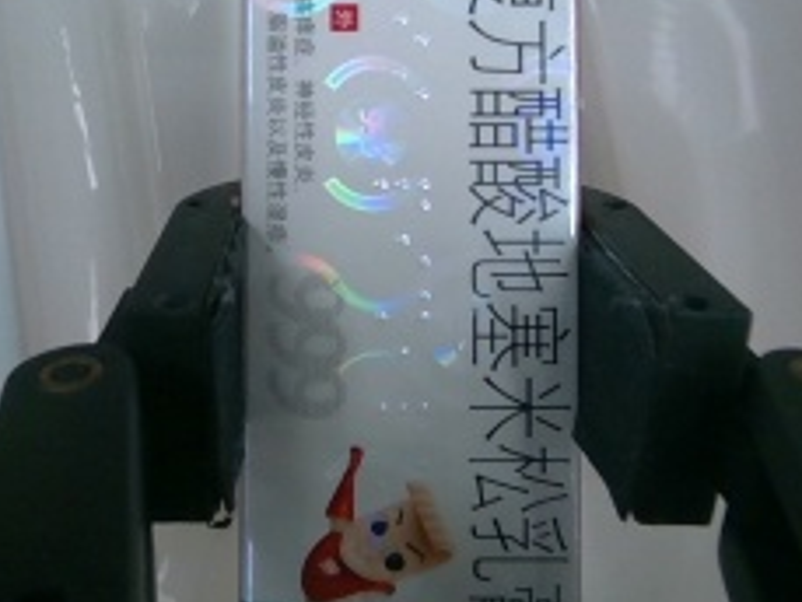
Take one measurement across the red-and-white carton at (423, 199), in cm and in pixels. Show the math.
Actual size ≈ 3.9 cm
Edges: (243, 199), (576, 199)
Size in pixels = 576 - 243 = 333 px
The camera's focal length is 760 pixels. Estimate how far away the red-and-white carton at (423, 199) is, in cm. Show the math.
Distance = focal length × actual size / size in pixels = 760 × 3.9 / 333 = 8.9 cm
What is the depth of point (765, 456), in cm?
6.1
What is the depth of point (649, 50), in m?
0.270
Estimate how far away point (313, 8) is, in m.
0.091
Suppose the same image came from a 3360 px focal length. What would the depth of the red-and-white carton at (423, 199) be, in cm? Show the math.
Distance = focal length × actual size / size in pixels = 3360 × 3.9 / 333 = 39.4 cm
